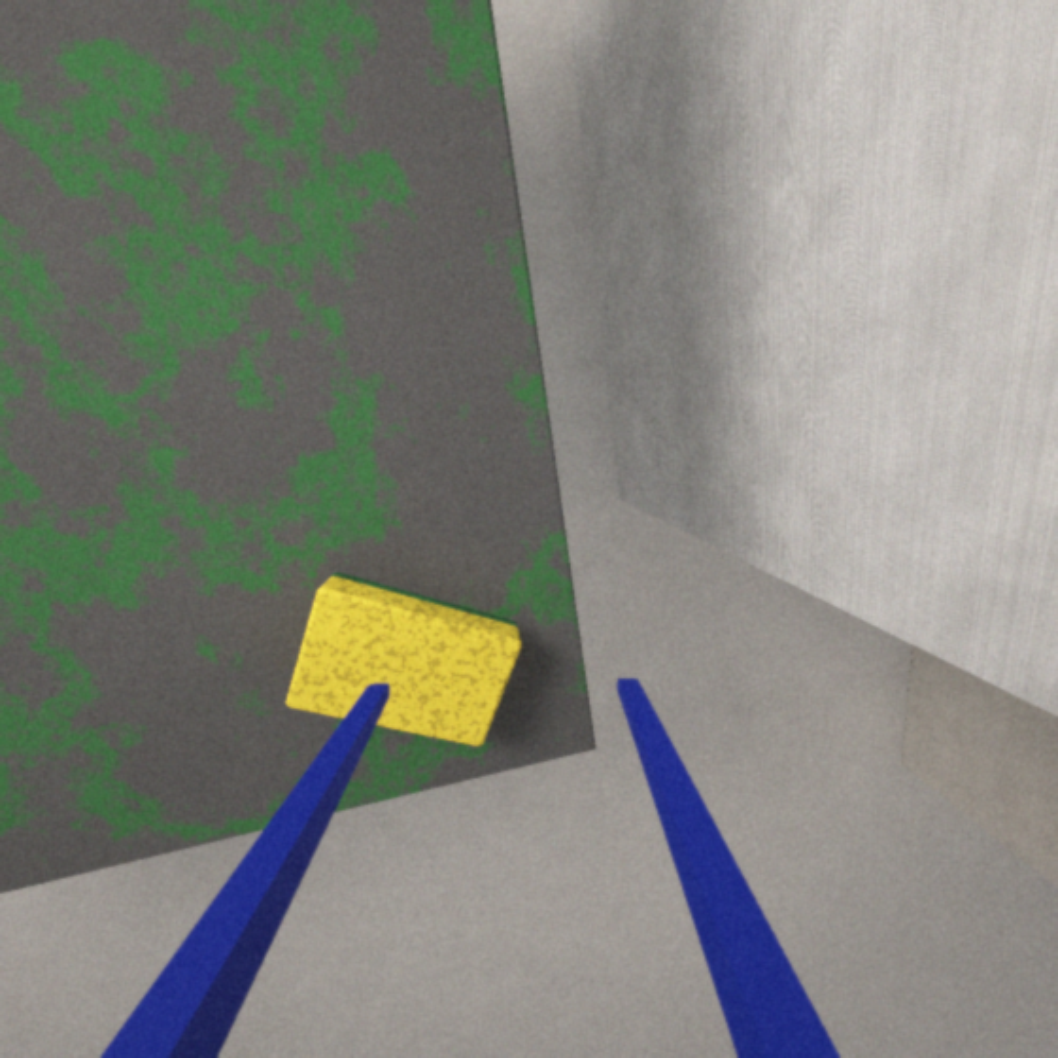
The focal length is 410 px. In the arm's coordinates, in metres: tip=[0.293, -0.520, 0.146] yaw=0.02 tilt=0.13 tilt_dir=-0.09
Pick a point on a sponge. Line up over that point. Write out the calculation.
Sponge: at (405, 650)
Where the gripper would land: (491, 588)
Error right in the image ≈ -0.047 m
Error up in the image ≈ -0.021 m
Image right, in the arm's axes = (cos(yaw), sin(yaw)) = (cos(0.02), sin(0.02)) = (1.000, 0.020)
Image up, in the arm's axes = (-sin(yaw), cos(yaw)) = (-0.020, 1.000)
Move = error right × image right + error up × image up = -0.047 × (1.000, 0.020) + (-0.021) × (-0.020, 1.000) = (-0.047, -0.022) m
Goal = tip + move = (0.293, -0.520) + (-0.047, -0.022) = (0.246, -0.542) m
Distance to move = √((-0.047)² + (-0.022)²) = 0.052 m
Lined up to begin with (within 0.02 m)? 0.052 ≥ 0.02, so no
